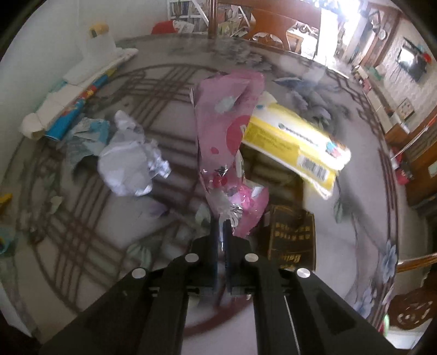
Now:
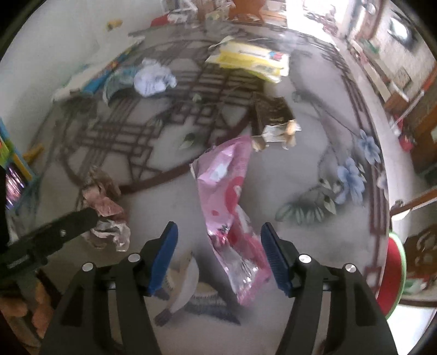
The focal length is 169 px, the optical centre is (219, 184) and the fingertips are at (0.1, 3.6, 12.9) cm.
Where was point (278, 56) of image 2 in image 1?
[339, 151]
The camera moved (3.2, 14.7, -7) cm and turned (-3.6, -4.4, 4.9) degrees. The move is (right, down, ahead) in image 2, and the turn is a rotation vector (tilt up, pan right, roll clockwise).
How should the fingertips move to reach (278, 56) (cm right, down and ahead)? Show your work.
In image 1: (339, 151)
Lens distortion: large, but it has little effect on this depth
Corrected for the turn = (339, 151) rotated by (3.6, 4.4, -4.9) degrees = (358, 126)
Parallax in x = 358 − 278 = 80 px
Pixels from centre = 358 − 219 = 139 px
Depth = (focal length × move right − pixels from centre × move ahead) ÷ parallax = (169 × 3.2 − 139 × (-7)) ÷ 80 = (540.8 − (-973)) ÷ 80 = 1513.8 ÷ 80 = 18.9 cm
Right of the camera ≈ 9.1 cm
Down from the camera ≈ -19.4 cm
From the fingertips = (right, down, depth) − fingertips = (9.1, -19.4, 18.9) − (0.1, 3.6, 12.9) = (9.0, -23.0, 6.0) cm
If I closed now, would that point be between the fingertips? no
